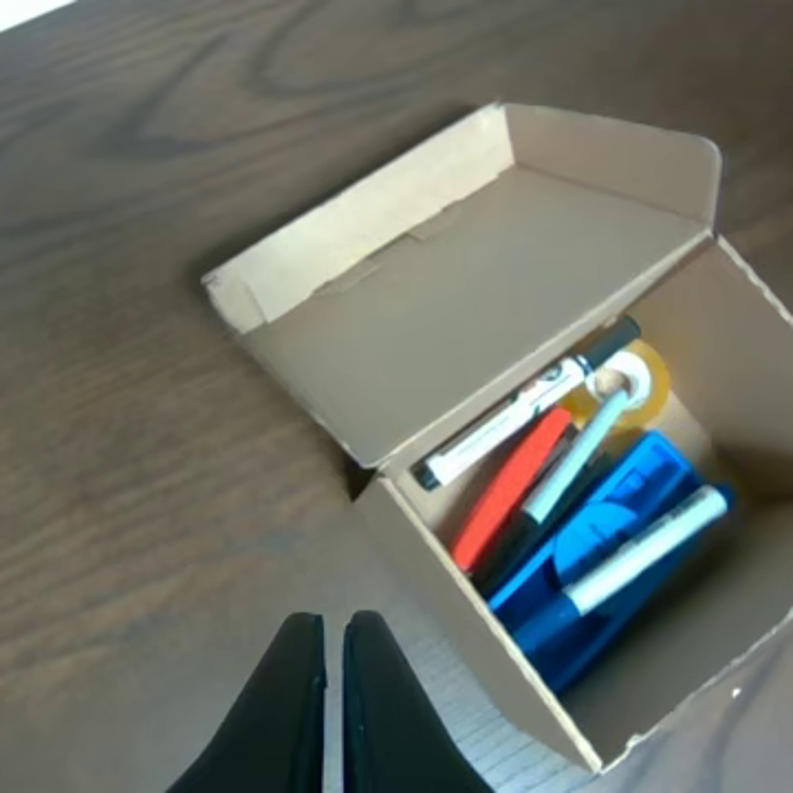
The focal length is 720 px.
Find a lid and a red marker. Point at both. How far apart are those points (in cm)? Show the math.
Lid: pixel (459, 265), depth ≈ 35.9 cm
Red marker: pixel (507, 487), depth ≈ 35.7 cm
Offset across the image ≈ 11.4 cm
Depth offset = 35.9 - 35.7 = 0.2 cm
Distance = √(offset across the image² + depth offset²) = √(11.4² + 0.2²) = 11.4 cm
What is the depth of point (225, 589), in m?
0.36
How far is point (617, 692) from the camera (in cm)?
30.1
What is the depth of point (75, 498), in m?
0.36
